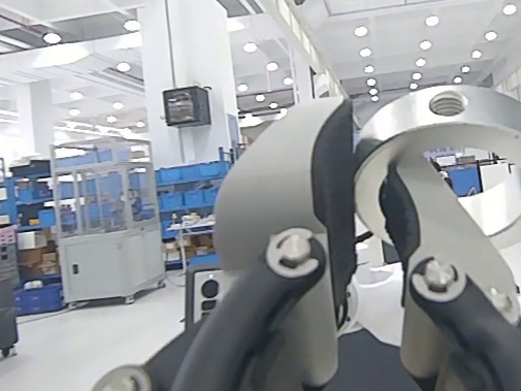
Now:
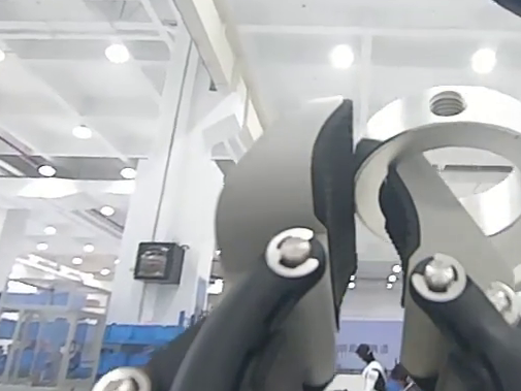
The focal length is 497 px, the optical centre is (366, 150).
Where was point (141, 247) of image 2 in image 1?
[166, 95]
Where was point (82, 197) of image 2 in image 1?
[94, 58]
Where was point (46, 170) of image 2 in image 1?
[52, 38]
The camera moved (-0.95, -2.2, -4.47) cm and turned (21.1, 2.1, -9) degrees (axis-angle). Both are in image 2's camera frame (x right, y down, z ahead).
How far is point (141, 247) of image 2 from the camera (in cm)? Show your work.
In image 1: (166, 95)
Lens distortion: small
Without the rotation = (166, 95) rotated by (-21.1, -2.1, 9) degrees = (138, 247)
Parallax in x = 138 - 141 = -3 px, too small to triangulate
Depth by eye ≈ 579.2 cm
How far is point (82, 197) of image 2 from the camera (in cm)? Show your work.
In image 1: (94, 58)
Lens distortion: too large to triangulate
Depth by eye ≈ 751.1 cm
